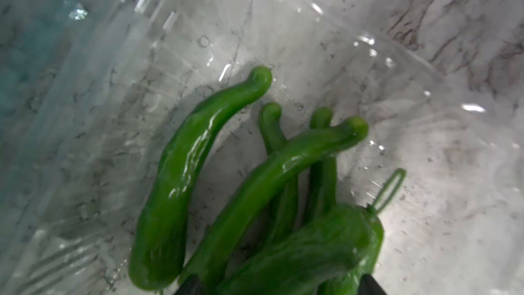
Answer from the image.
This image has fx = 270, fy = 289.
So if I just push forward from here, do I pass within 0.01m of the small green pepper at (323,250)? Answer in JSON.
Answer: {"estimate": false}
